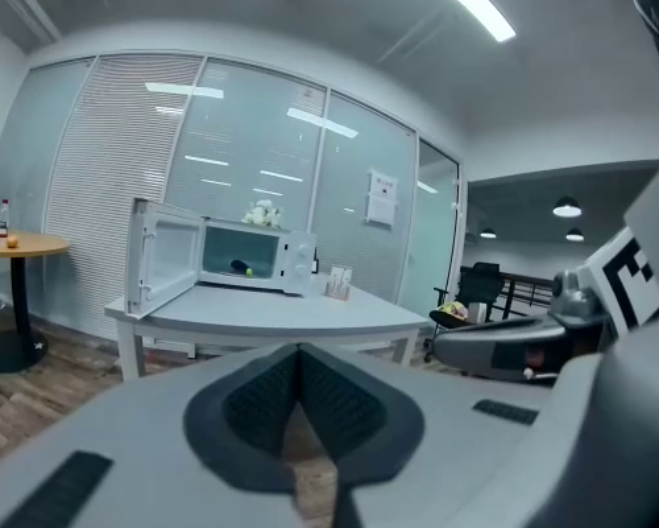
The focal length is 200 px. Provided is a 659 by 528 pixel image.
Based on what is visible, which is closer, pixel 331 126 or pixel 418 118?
pixel 331 126

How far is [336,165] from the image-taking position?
1.542 metres

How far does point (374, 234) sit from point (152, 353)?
2050 millimetres

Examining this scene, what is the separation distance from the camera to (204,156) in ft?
3.565

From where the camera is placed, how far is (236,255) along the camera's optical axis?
78.6cm

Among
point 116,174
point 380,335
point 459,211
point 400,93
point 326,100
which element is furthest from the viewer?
point 459,211

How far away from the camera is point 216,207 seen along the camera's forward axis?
3.893 feet

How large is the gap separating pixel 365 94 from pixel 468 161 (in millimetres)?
1888

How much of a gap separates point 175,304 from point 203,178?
1.076 metres

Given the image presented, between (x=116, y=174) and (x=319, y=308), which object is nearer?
(x=319, y=308)

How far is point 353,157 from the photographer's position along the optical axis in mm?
1603

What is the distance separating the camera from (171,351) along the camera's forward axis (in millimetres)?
1137

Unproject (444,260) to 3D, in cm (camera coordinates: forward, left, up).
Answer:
(246.9, -149.4, 2.7)

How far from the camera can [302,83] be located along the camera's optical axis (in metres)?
1.296

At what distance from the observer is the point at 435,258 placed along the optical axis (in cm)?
236.6

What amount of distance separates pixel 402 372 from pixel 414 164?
2.346 meters

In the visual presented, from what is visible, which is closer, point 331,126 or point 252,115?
point 252,115

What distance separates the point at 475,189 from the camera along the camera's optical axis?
2510mm

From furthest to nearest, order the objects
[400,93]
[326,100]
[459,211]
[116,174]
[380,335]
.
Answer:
[459,211], [400,93], [326,100], [116,174], [380,335]

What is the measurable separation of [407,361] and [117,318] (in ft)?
3.077

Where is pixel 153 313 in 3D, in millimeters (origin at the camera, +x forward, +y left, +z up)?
(342, 392, -122)

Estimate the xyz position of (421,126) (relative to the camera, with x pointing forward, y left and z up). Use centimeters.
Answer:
(196.1, -112.0, 156.1)

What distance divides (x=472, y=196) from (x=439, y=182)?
701 millimetres
